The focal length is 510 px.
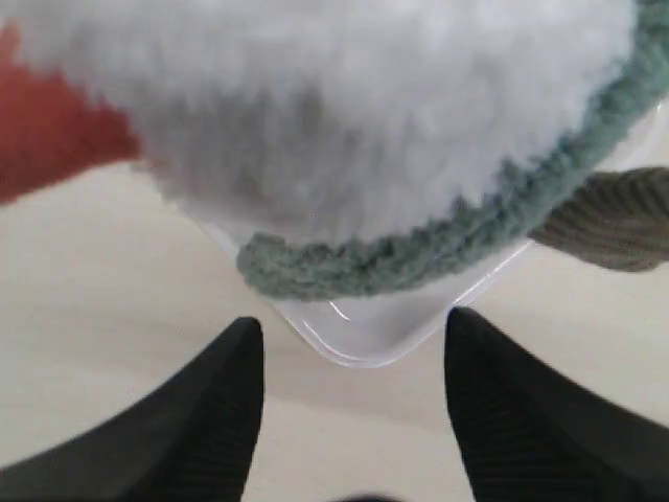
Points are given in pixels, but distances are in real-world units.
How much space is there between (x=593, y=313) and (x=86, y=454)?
24.2cm

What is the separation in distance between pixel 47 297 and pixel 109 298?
0.026 metres

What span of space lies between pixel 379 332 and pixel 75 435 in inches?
5.78

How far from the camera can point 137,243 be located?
22.7 centimetres

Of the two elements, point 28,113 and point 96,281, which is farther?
point 96,281

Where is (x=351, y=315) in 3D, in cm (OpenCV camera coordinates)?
(0.8, 4.0, 23.9)

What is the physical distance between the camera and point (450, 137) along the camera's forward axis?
0.066 metres

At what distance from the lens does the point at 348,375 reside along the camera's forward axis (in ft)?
0.799

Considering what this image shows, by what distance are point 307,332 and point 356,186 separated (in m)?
0.178

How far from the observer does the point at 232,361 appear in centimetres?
9.3

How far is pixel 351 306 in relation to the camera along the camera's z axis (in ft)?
0.783

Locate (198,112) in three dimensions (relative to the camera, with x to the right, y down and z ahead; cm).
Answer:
(-1.5, -1.3, 5.9)

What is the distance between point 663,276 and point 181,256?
0.744 ft

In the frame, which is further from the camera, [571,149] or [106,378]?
[106,378]

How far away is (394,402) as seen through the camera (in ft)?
0.811

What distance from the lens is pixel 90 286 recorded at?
0.749 ft

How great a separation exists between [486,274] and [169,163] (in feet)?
0.657

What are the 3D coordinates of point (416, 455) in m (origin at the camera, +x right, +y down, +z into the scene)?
(0.040, 0.109, 0.252)

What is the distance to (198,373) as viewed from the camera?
8.8cm

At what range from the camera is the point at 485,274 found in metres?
0.241

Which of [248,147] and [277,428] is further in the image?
[277,428]
